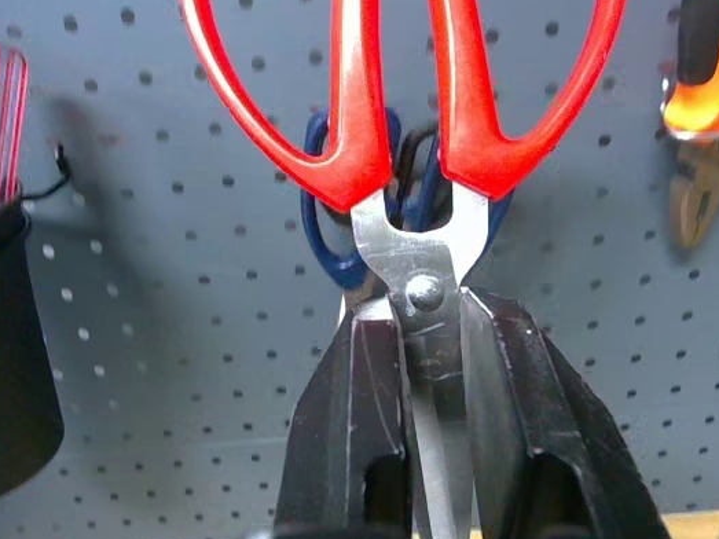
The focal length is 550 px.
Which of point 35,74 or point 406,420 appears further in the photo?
point 35,74

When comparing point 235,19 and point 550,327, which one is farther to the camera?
point 550,327

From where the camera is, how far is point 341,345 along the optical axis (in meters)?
0.08

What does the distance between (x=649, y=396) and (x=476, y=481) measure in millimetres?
257

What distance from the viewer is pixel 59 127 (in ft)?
0.82

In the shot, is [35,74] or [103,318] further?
[103,318]

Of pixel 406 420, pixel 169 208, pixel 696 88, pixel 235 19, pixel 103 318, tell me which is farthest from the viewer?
pixel 103 318

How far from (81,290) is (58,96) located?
0.328ft

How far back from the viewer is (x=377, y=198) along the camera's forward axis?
100 millimetres

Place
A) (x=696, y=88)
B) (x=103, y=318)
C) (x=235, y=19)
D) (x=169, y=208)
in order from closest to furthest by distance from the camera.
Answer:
(x=696, y=88), (x=235, y=19), (x=169, y=208), (x=103, y=318)

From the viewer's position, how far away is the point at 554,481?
0.06 metres

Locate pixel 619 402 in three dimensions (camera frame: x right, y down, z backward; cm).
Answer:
(14.6, 7.5, -30.0)

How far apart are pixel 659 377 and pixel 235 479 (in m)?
0.26

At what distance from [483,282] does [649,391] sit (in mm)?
121

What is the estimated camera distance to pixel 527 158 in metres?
0.10

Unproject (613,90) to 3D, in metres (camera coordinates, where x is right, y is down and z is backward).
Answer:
(0.106, -0.075, -0.222)

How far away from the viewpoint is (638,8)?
0.681 feet

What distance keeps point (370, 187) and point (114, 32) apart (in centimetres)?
18.7

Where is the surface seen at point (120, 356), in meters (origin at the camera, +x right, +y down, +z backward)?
(-0.134, 0.049, -0.310)

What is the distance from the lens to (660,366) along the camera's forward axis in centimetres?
28.7

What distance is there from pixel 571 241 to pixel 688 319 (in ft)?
0.27

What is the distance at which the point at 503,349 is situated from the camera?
78 mm

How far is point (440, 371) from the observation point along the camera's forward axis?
0.10 m
